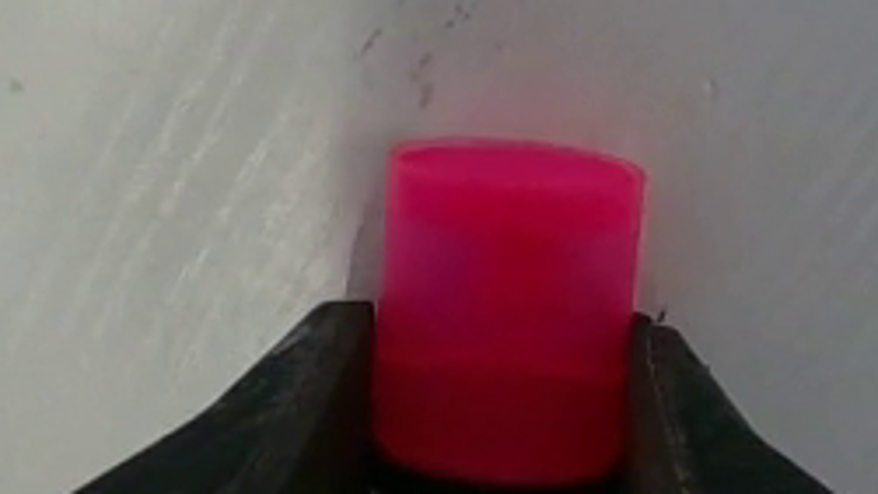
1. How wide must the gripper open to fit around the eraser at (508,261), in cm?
2.5
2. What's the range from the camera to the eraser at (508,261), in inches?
5.2
